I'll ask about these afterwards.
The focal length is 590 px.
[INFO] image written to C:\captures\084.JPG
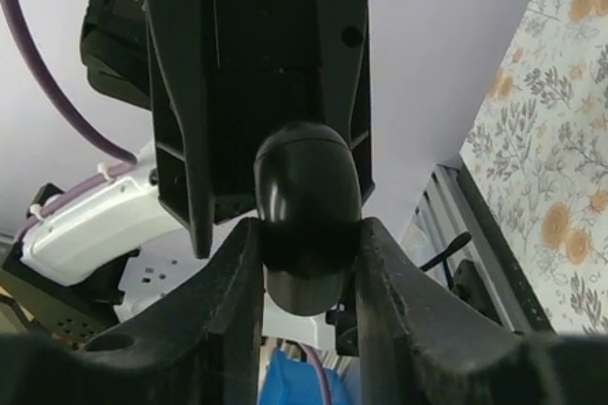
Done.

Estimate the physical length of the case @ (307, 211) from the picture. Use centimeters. ~4.5 cm
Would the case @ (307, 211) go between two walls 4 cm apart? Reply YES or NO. YES
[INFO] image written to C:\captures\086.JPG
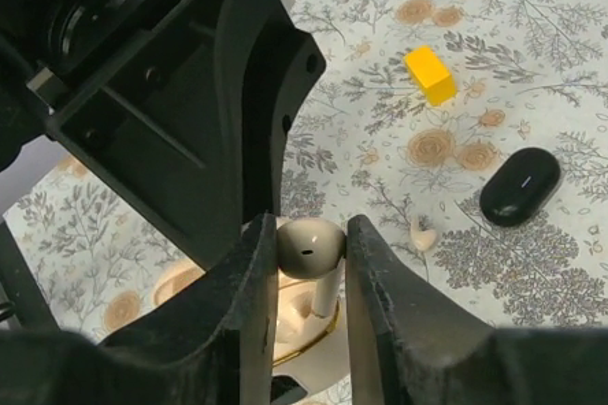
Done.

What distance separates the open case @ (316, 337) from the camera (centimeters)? ~16.3 cm
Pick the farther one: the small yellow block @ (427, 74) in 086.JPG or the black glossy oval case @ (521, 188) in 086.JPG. The small yellow block
